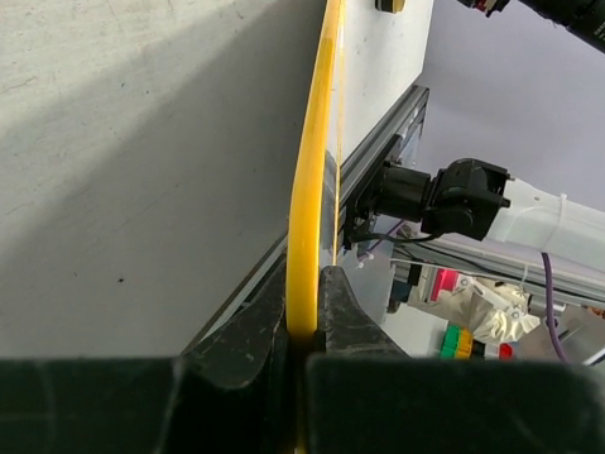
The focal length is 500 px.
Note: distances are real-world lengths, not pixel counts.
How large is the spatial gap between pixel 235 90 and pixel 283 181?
0.324 ft

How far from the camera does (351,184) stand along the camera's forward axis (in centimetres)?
50.7

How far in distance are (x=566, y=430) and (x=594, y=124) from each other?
843 millimetres

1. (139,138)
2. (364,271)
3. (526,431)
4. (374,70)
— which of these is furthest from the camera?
(364,271)

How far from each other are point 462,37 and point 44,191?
72.8 centimetres

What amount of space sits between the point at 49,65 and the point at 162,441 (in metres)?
0.14

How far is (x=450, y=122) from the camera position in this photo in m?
0.82

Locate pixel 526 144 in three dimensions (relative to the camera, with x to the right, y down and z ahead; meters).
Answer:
(0.369, -0.135, 0.794)

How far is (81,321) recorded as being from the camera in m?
0.18

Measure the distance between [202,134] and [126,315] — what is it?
0.09 meters

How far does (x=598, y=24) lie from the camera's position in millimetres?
372

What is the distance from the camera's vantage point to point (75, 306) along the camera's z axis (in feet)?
0.59

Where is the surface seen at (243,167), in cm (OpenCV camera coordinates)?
(-3.2, -3.2, 27.3)

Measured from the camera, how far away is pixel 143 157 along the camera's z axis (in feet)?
0.63

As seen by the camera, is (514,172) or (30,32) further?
(514,172)

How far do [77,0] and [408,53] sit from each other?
1.712 ft

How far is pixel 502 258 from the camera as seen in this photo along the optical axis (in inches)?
34.73

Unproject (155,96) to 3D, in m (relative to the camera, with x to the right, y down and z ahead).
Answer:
(-0.055, -0.049, 0.190)

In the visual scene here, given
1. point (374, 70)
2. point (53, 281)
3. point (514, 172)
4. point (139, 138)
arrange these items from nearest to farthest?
point (53, 281), point (139, 138), point (374, 70), point (514, 172)

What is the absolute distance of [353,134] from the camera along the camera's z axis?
18.38 inches

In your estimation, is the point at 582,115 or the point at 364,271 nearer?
the point at 364,271

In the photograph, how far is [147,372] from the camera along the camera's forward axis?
3.7 centimetres

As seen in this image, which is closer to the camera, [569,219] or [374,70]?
[374,70]
